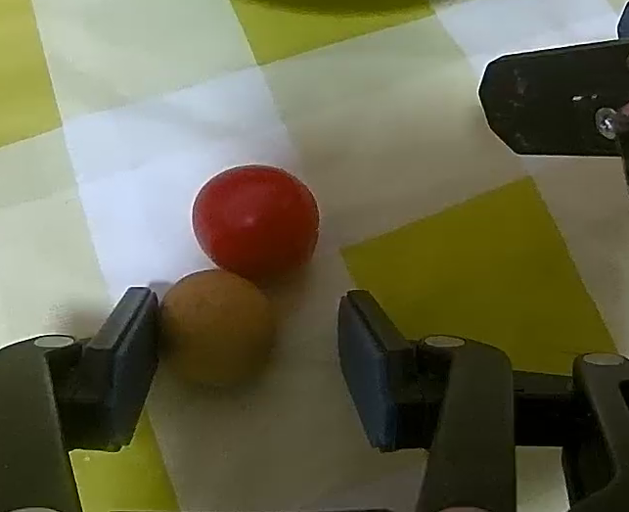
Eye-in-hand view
Question: Pixel (479, 384) and pixel (270, 316): which is further from the camera?
Answer: Pixel (270, 316).

Question: From pixel (479, 384), how far is pixel (270, 316)?
Answer: 72 mm.

Question: Based on this photo, what's the distance between pixel (162, 440) and pixel (216, 266)?
Answer: 44 mm.

Question: Depth-wise, how much farther is pixel (247, 116) than pixel (342, 450)?
Answer: 26 mm.

Question: Depth to pixel (216, 266), please.
Answer: 176 mm.

